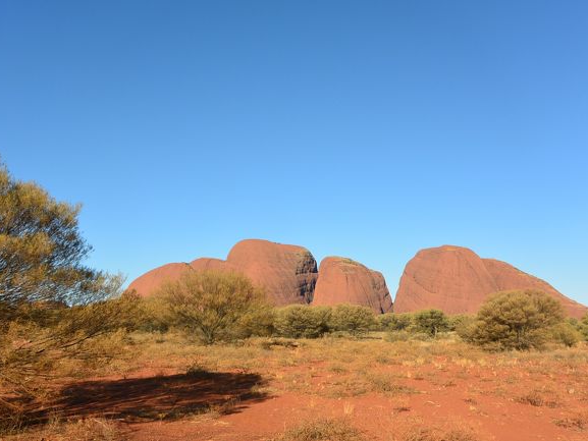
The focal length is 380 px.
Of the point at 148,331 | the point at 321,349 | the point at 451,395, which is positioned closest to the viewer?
the point at 451,395

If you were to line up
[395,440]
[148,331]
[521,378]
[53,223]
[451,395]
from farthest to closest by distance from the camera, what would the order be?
[148,331] → [521,378] → [451,395] → [53,223] → [395,440]

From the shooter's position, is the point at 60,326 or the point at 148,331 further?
the point at 148,331

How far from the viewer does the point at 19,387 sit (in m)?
7.23

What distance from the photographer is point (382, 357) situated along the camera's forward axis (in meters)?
20.4

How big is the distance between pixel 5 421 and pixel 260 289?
24010 millimetres

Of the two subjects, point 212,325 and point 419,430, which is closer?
point 419,430

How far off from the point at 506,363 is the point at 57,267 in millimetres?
19909

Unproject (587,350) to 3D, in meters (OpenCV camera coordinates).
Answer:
(19.75, 8.80, 26.11)

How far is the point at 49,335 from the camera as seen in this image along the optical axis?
762 centimetres

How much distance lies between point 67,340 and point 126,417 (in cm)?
236

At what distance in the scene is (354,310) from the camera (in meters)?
52.2

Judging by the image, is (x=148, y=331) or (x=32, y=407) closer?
(x=32, y=407)

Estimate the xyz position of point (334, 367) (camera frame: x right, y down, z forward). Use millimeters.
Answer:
(1745, 6319, 16533)

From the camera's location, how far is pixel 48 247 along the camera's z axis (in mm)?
7840

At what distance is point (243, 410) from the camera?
9629mm

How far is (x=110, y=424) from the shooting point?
7.79m

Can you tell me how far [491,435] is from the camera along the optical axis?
25.5ft

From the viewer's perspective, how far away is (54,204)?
899 cm

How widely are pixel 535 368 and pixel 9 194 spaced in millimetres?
20210

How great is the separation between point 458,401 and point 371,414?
3.17 meters

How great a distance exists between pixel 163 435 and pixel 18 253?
4523mm

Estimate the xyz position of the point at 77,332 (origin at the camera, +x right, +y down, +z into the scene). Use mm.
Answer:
(-4592, 2388, 8106)
